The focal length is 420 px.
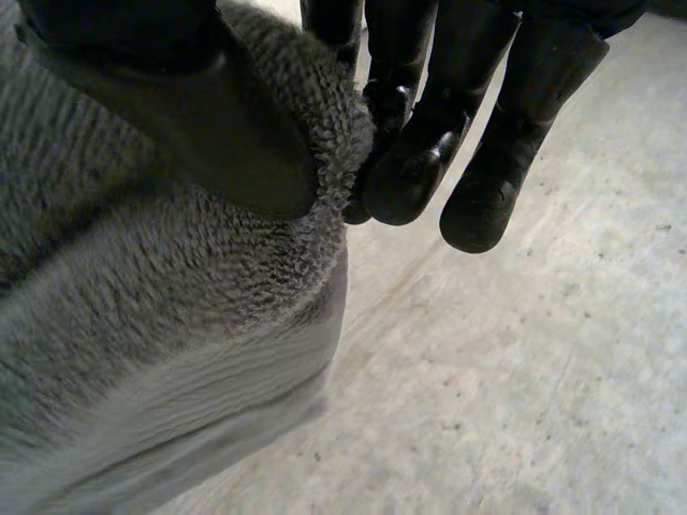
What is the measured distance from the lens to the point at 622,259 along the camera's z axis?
68.4cm

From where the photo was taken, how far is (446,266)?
699 millimetres

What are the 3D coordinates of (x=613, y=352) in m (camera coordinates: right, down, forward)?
(0.388, 0.140, 0.594)

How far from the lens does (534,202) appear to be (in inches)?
30.33

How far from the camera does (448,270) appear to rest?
694 millimetres

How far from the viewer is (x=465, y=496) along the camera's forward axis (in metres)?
0.503

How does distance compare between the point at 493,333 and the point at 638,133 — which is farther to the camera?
the point at 638,133

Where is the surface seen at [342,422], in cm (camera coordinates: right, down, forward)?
(0.4, 22.4, 56.3)

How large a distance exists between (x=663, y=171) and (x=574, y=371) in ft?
1.573

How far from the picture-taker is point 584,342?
1.987 ft

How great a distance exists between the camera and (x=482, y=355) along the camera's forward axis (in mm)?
605

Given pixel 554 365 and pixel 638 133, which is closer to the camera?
pixel 554 365

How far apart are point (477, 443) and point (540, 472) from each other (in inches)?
3.10

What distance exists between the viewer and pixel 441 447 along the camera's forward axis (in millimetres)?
536

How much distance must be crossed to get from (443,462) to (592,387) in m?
0.230

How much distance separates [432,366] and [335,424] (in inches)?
6.18

